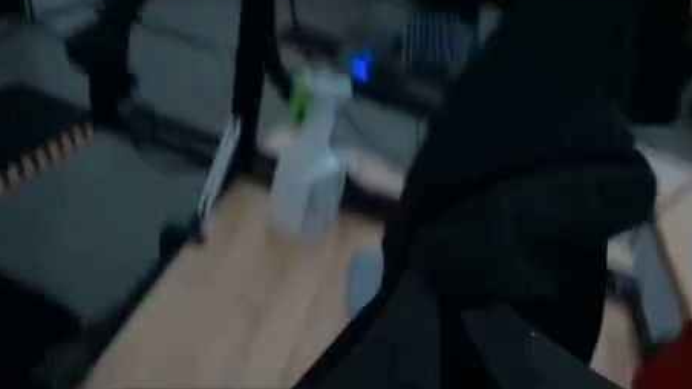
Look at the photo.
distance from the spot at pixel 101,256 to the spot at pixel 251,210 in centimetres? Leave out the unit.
110.6
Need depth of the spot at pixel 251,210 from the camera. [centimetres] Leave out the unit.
80.1
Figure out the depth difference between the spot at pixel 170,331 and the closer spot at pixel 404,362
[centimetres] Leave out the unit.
54.7
